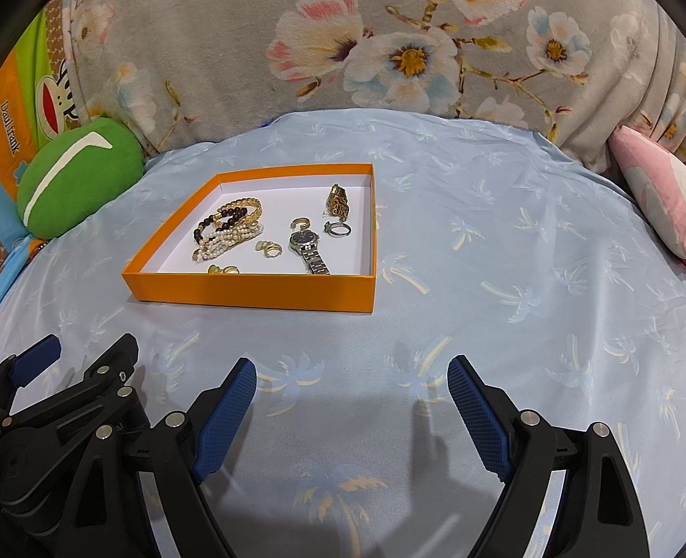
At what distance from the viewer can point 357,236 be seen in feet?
0.82

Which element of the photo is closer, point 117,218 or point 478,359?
point 478,359

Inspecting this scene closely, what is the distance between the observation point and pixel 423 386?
0.14m

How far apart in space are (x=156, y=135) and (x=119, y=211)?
0.807 ft

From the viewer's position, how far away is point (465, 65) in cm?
37.3

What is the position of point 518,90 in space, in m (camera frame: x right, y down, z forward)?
(0.346, -0.384, 0.384)

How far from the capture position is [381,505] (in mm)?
94

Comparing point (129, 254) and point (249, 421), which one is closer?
point (249, 421)

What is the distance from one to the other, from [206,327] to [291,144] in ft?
1.20

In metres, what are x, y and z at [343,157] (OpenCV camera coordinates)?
(0.000, -0.183, 0.397)

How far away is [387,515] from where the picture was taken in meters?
0.09

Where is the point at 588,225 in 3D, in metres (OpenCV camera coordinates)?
(0.344, -0.080, 0.276)

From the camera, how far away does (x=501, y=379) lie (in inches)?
5.41

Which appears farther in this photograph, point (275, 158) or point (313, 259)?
point (275, 158)

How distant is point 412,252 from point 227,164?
350 millimetres

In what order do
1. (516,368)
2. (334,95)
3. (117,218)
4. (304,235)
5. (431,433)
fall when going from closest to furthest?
(431,433), (516,368), (304,235), (117,218), (334,95)

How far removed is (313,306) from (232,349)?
61mm

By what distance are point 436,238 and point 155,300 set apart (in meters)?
0.25

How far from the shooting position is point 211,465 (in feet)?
0.20

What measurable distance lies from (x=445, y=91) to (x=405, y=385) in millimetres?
538

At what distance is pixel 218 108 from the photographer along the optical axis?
460 mm

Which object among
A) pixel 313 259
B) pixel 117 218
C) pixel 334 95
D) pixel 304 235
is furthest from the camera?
pixel 334 95

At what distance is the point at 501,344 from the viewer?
0.15 m
